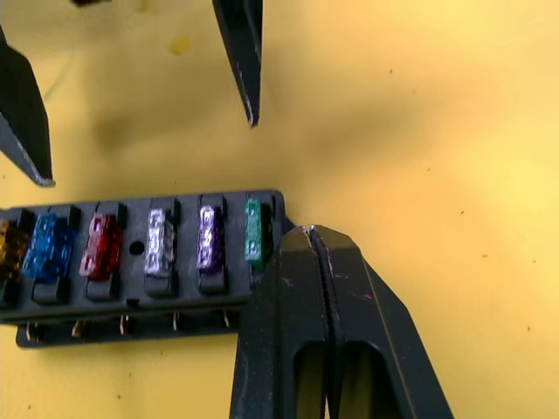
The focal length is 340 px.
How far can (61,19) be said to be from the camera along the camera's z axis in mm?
172

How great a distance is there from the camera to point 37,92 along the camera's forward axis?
12.2 centimetres

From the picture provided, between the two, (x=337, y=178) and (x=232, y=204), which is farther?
(x=337, y=178)

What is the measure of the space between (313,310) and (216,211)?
5.4 centimetres

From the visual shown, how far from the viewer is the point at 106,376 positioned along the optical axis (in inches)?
4.35

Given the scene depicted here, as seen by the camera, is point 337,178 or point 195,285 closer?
point 195,285

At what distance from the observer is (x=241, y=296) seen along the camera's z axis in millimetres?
98

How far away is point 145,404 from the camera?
107 mm

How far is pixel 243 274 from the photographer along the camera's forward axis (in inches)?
3.98

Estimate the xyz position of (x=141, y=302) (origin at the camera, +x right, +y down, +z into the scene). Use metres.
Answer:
(-0.040, 0.027, 0.097)

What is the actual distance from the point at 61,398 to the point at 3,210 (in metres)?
0.063

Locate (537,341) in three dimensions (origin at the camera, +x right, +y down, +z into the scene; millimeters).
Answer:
(85, 45, 111)

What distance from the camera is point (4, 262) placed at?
9.7cm

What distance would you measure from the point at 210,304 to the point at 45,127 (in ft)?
0.285

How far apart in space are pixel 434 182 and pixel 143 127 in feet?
0.402

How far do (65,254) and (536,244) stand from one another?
6.29 inches

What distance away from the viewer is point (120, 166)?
0.139m

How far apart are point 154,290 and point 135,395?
0.041 m

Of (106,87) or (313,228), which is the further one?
(106,87)

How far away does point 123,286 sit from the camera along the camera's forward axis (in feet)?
0.325

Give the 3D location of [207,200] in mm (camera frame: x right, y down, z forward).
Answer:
(-23, -2, 110)
